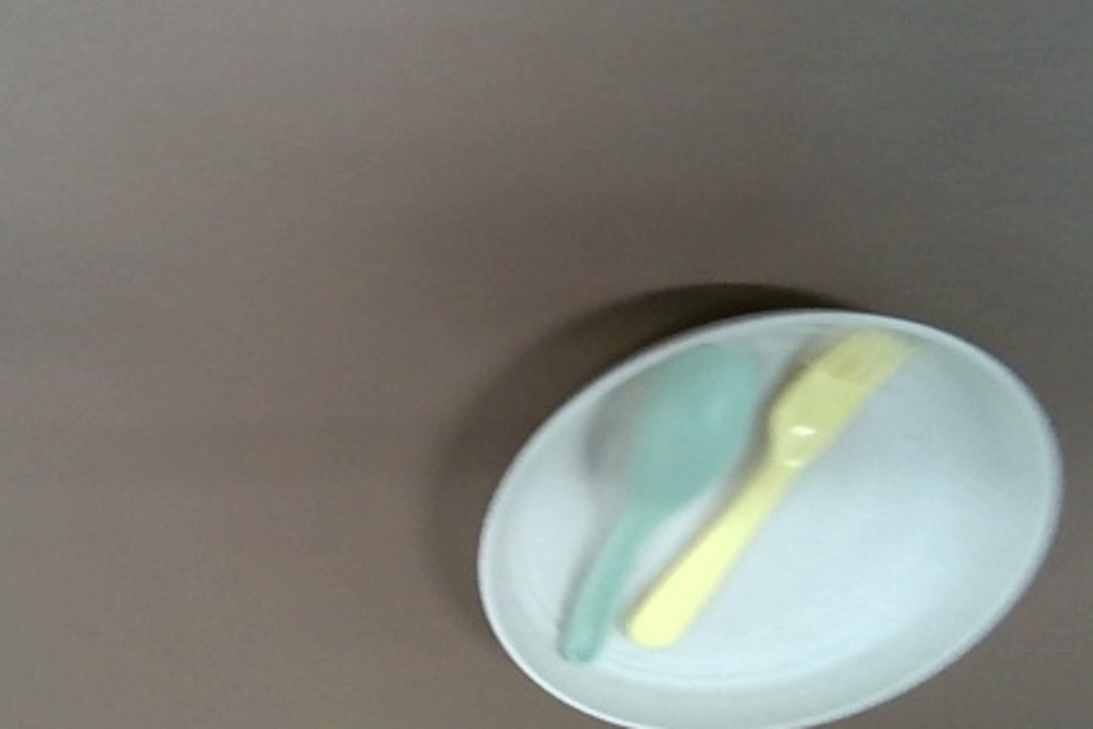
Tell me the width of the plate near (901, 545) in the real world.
roughly 201 millimetres

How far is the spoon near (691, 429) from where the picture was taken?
roughly 325 millimetres

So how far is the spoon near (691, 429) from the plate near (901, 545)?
roughly 117 millimetres

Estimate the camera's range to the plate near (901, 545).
roughly 378 millimetres

